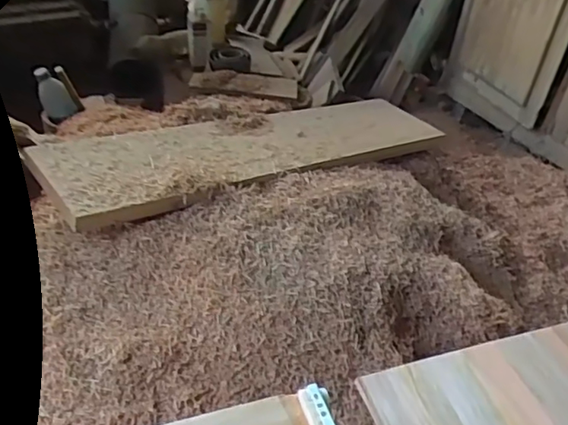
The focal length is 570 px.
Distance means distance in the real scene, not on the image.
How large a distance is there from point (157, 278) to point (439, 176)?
0.880 meters

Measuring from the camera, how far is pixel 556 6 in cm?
170.7

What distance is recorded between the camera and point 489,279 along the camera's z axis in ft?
4.376

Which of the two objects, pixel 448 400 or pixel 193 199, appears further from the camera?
pixel 193 199

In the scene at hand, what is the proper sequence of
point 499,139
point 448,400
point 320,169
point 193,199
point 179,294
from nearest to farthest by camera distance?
point 448,400 → point 179,294 → point 193,199 → point 320,169 → point 499,139

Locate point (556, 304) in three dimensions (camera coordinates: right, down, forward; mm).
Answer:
(668, 227, 1401)

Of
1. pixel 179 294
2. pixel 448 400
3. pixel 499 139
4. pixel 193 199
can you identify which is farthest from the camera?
pixel 499 139

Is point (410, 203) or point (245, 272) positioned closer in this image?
point (245, 272)

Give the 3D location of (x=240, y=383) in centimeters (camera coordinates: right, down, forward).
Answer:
(-7.3, 28.8, 95.8)

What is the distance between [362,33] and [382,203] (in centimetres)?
134.7

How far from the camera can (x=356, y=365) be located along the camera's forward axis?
3.325ft

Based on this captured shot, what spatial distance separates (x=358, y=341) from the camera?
1025 millimetres

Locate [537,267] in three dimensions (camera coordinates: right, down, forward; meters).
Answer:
(0.656, 0.143, 1.478)

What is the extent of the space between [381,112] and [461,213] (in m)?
0.410

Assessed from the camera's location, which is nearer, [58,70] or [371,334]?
[371,334]

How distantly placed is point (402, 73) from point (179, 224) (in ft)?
4.969

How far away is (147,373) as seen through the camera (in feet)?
3.010

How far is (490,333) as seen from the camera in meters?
1.149

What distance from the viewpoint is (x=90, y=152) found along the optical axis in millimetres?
1217

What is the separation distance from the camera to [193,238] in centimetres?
107.4

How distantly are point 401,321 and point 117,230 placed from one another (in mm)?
572

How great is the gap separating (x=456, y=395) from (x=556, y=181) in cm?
131.1

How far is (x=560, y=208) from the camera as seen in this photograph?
169.1 cm
